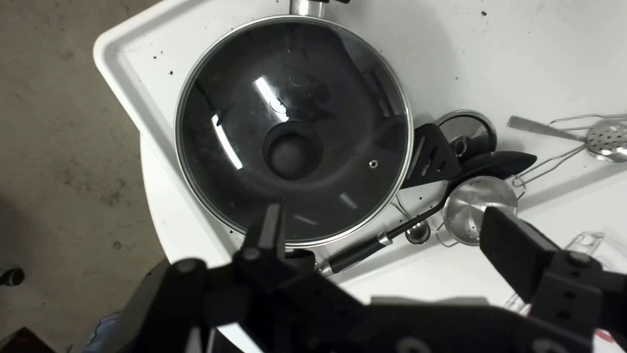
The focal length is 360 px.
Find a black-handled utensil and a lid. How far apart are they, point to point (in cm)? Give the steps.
Black-handled utensil: at (499, 164), depth ≈ 43.0 cm
Lid: at (260, 97), depth ≈ 43.5 cm
Gap in the image plane ≈ 29.9 cm
Depth gap = 43.5 − 43.0 = 0.5 cm
Total distance = √(gap in the image plane² + depth gap²) = √(29.9² + 0.5²) = 29.9 cm
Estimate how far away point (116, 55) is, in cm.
47.6
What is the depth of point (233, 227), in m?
0.425
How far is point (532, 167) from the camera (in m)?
0.474
